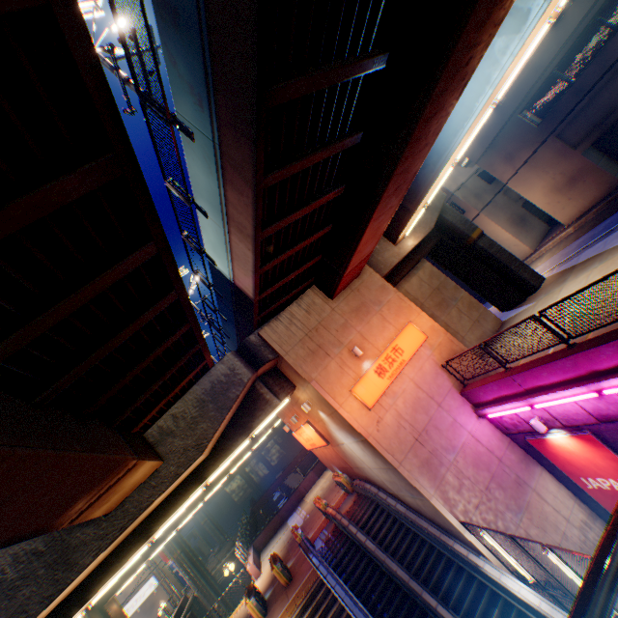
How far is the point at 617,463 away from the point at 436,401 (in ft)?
18.0

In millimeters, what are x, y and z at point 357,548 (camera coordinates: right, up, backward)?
(2200, -10823, -13938)

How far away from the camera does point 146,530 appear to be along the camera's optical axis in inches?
432

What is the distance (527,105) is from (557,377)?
76.4 ft

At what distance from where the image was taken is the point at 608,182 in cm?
2150

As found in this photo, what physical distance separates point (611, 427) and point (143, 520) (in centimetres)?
1554

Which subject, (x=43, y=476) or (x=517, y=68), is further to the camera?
(x=517, y=68)

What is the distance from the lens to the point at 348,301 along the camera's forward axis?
47.3 ft

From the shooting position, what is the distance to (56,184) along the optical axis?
11.7ft

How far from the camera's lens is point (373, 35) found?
607cm

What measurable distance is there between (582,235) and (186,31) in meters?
25.0

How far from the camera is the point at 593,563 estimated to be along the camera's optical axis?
443cm

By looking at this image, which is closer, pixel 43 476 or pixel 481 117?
pixel 43 476

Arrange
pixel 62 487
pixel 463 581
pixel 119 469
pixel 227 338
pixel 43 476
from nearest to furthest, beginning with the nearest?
pixel 43 476
pixel 62 487
pixel 119 469
pixel 463 581
pixel 227 338

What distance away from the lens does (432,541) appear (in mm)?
12547

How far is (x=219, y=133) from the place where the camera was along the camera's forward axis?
6258 millimetres

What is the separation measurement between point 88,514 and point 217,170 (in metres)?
9.79

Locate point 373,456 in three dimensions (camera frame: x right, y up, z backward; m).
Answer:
(2.63, -6.04, -12.66)

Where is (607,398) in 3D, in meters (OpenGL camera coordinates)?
(8.30, -2.48, -8.59)

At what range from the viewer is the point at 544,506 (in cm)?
1179

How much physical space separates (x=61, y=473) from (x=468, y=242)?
20897 millimetres

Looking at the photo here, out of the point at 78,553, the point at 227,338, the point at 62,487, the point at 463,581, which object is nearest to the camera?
the point at 62,487

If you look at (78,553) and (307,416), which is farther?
(307,416)
